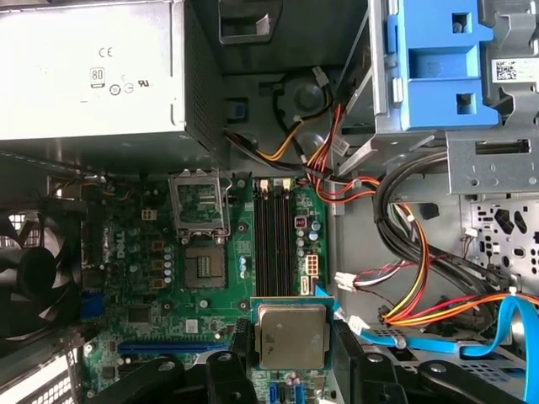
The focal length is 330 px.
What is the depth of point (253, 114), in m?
0.341
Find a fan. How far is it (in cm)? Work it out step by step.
Position in the image: (40, 256)
Edge pixels: (40, 211), (40, 332)
Size in pixels = 332 - 211 = 121 px
Actual size: about 8.9 cm
Distance from the camera = focal length * actual size / size in pixels = 330 * 8.9 / 121 = 24.3 cm
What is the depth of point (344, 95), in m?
0.286
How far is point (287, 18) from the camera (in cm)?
23.1
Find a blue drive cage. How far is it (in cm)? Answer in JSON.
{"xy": [434, 37], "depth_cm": 17.1}
